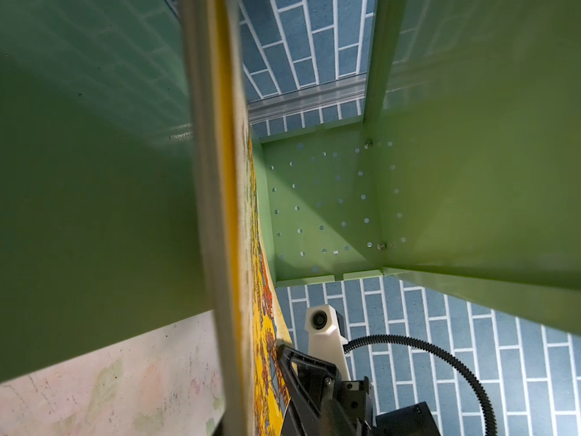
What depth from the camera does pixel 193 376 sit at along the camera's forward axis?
37.9 cm

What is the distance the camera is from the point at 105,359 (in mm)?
250

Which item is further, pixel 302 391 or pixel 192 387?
pixel 192 387

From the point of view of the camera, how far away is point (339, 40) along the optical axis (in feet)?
1.698

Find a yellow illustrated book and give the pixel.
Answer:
[237,277]

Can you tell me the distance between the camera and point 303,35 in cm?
49.3

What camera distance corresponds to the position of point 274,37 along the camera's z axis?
48.5cm

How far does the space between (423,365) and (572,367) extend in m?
0.267

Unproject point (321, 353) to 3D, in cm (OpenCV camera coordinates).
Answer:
(3.4, 14.2, 31.1)

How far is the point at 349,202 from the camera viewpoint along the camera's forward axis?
395mm

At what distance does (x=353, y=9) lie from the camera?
18.00 inches

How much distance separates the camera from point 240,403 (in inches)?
2.60

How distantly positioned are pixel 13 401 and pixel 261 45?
1.670 feet

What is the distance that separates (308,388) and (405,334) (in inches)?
17.15

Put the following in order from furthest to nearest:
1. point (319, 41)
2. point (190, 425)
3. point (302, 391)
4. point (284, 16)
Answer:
point (319, 41), point (284, 16), point (190, 425), point (302, 391)

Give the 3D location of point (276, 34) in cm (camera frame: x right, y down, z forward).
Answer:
(-2.4, -26.4, 47.9)

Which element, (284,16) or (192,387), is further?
(284,16)

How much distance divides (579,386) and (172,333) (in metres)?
0.754
